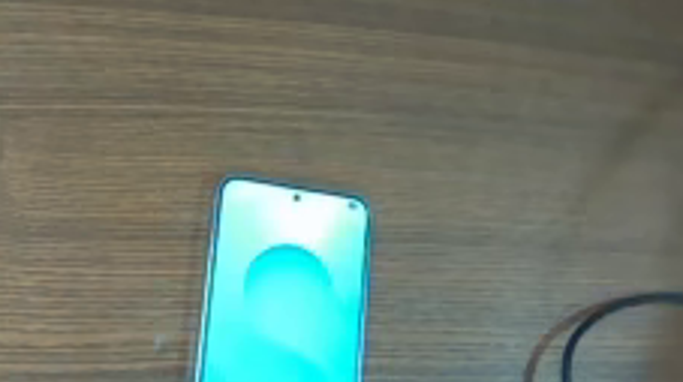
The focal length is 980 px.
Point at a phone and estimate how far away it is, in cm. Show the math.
Location: (284, 299)
Edge pixels: (196, 355), (358, 368)
Apparent size = sqrt((358 - 196)^2 + (368 - 355)^2) = 163 px
Actual size: about 7.0 cm
Distance = focal length * actual size / apparent size = 980 * 7.0 / 163 = 42.1 cm
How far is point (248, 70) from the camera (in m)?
0.436
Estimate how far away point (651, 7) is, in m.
0.512
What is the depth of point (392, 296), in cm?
43.3
